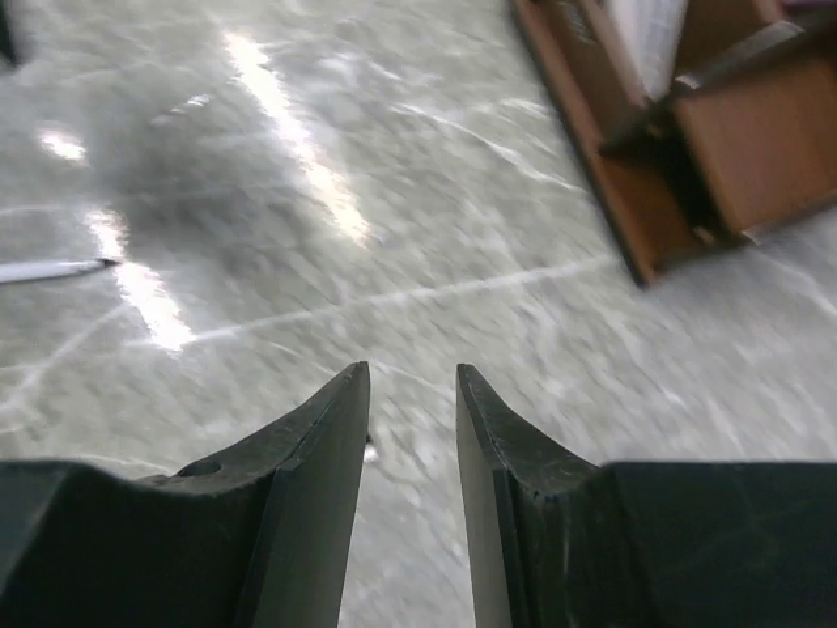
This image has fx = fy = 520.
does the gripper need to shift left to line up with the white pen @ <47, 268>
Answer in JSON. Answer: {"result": true}
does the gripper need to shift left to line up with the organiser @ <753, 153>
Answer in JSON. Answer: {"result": false}
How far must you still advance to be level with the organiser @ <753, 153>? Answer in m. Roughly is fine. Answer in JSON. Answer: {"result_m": 0.13}
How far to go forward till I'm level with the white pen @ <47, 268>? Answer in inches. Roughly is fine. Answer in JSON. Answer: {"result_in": 4}
